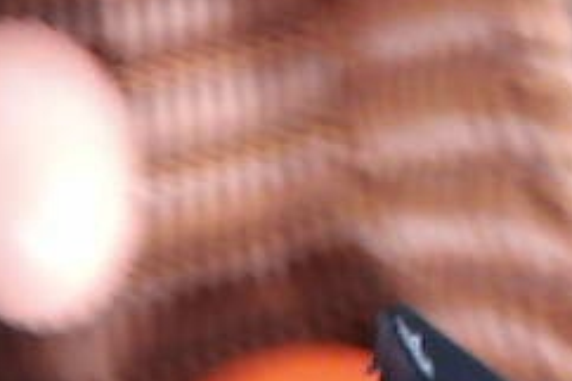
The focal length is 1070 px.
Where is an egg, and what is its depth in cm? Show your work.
Location: (24, 145)
Edge pixels: (24, 20), (24, 327)
Apparent size = 327 - 20 = 307 px
True size ≈ 5.9 cm
Depth = focal length · true size / apparent size = 1070 · 5.9 / 307 = 20.6 cm
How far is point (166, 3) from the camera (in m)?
0.244
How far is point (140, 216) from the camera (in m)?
0.240
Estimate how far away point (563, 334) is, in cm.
20.5
